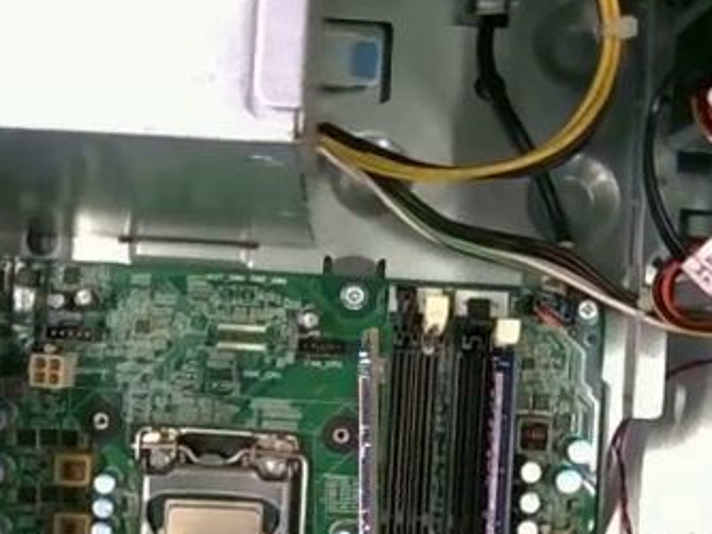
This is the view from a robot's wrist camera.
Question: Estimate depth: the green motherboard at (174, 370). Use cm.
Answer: That's 26.2cm.

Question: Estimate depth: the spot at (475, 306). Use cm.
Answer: That's 24.8cm.

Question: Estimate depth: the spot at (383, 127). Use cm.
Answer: That's 28.2cm.

